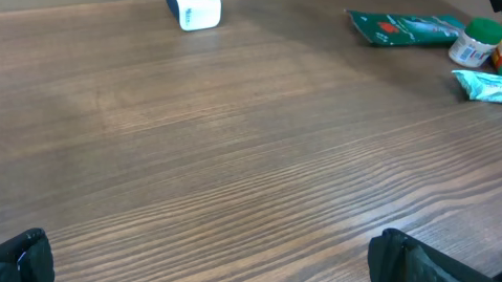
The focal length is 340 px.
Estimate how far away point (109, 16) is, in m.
0.682
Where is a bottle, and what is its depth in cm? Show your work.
Position in the image: (479, 40)
Opposite edges: (462, 31), (490, 52)
Apparent span = sqrt((490 - 462)^2 + (52 - 31)^2) = 35 px
Actual span ≈ 6.7 cm
Depth = focal length * actual span / apparent span = 340 * 6.7 / 35 = 65.1 cm
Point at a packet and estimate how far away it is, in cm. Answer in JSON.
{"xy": [488, 87], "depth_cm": 61.0}
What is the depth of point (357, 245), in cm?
40.3
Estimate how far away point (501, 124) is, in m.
0.588
